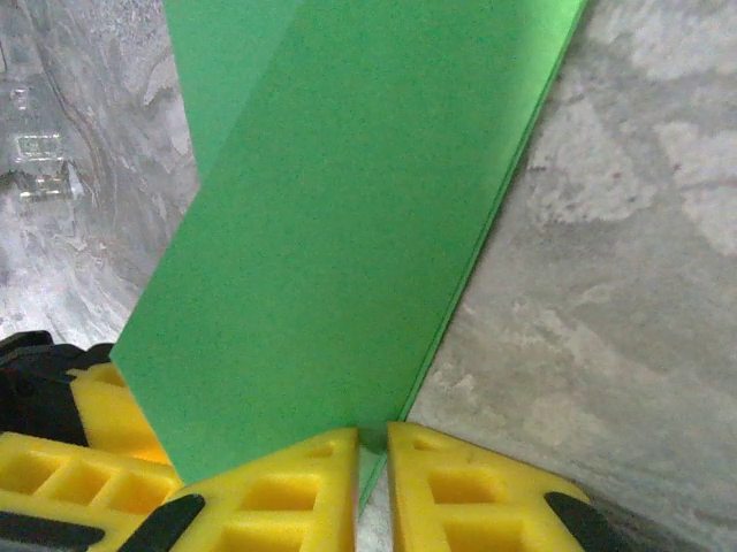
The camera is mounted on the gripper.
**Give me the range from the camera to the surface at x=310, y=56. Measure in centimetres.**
~7.6 centimetres.

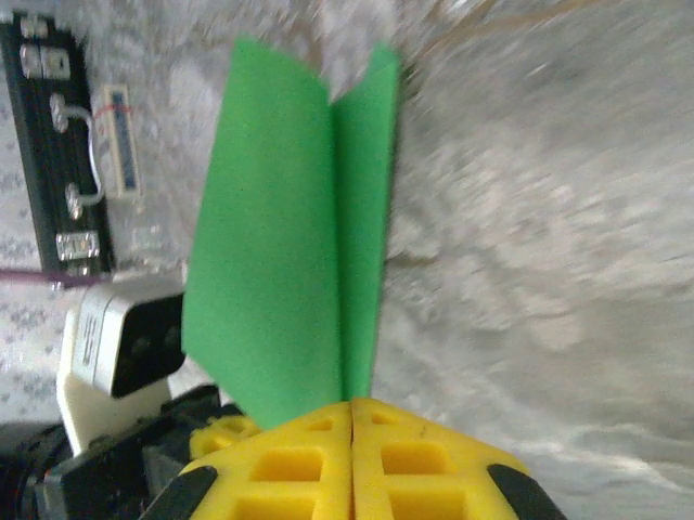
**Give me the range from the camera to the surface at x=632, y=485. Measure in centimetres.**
~8.5 centimetres.

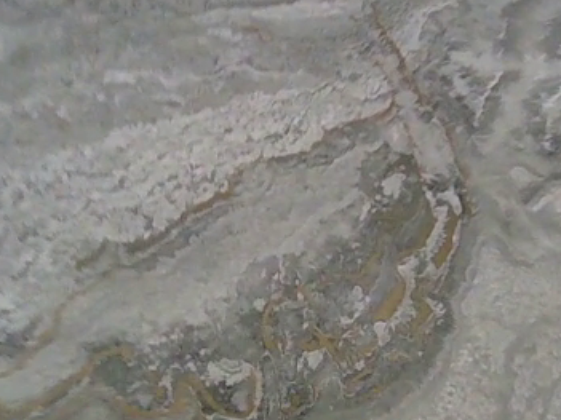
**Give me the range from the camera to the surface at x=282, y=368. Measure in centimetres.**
~17.1 centimetres.

